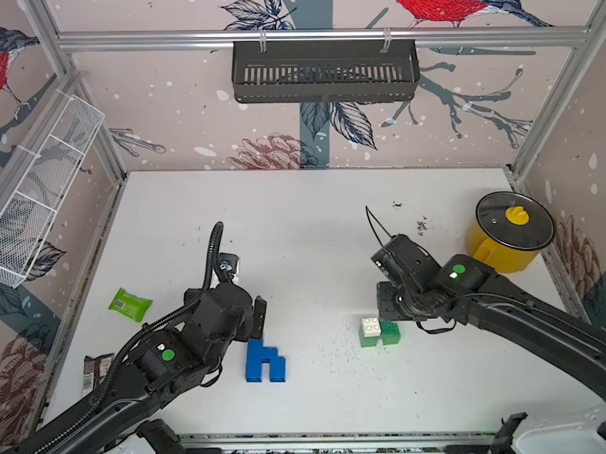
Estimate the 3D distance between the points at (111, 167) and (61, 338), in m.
0.49
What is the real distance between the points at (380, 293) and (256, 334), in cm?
22.4
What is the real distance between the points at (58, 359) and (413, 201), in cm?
95.0
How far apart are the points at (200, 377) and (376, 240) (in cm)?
31.0
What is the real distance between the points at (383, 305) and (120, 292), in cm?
61.6
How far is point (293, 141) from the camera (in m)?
1.20
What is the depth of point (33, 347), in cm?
88.9
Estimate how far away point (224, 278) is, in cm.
65.4
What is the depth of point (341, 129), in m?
1.18
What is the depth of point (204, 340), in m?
0.56
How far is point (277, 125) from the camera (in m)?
1.16
